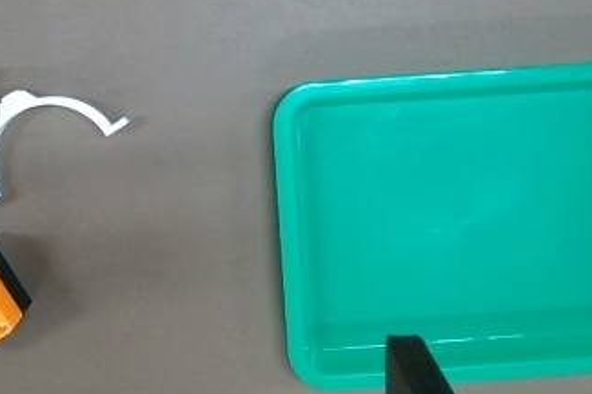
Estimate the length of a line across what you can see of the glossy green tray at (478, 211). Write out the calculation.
True size: about 26.4 cm
Opposite edges: (469, 73), (489, 379)
Size in the image = sqrt((489 - 469)^2 + (379 - 73)^2) = 307 px
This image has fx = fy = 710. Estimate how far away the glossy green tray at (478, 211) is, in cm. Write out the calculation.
Depth = focal length * true size / size in the image = 710 * 26.4 / 307 = 61.1 cm
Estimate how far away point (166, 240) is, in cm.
61.8
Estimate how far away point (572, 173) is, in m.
0.610
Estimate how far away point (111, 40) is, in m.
0.606
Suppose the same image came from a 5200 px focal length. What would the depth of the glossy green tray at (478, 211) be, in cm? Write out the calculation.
Depth = focal length * true size / size in the image = 5200 * 26.4 / 307 = 447.2 cm
